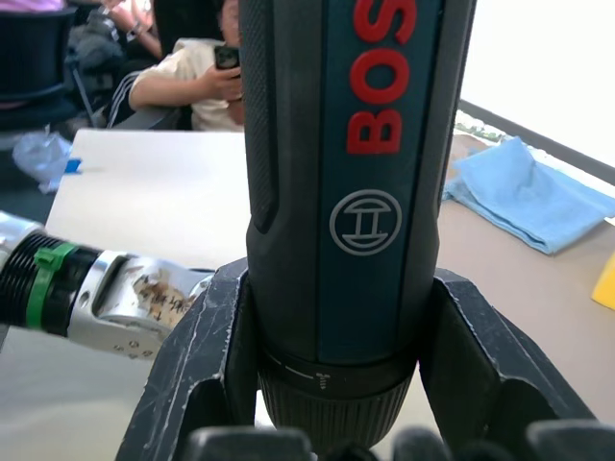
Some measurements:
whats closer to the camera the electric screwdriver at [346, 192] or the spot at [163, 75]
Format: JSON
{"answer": "electric screwdriver at [346, 192]"}
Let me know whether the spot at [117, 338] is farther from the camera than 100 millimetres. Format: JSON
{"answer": true}
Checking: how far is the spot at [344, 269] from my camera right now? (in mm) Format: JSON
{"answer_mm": 63}
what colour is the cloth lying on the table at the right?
light blue
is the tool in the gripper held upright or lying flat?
upright
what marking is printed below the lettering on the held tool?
a circle with a symbol inside
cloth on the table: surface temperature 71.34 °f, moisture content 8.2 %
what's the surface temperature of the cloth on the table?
71.34 °f
